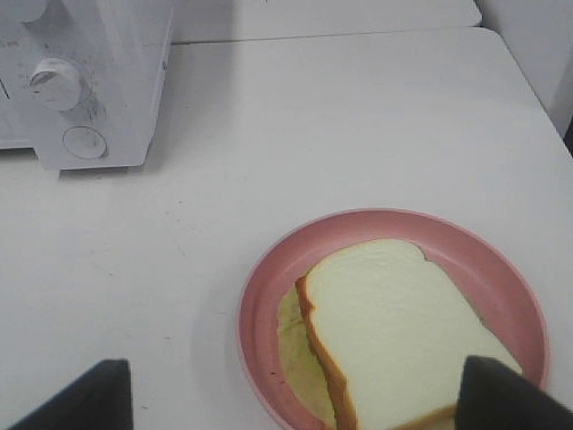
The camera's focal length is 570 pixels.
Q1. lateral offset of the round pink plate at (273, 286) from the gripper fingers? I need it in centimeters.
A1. Left: 1.0 centimeters.

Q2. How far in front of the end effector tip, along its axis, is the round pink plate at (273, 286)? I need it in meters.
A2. 0.290 meters.

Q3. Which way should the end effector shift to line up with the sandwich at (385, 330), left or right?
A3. Right.

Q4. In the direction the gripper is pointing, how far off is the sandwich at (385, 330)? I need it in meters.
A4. 0.211 meters.

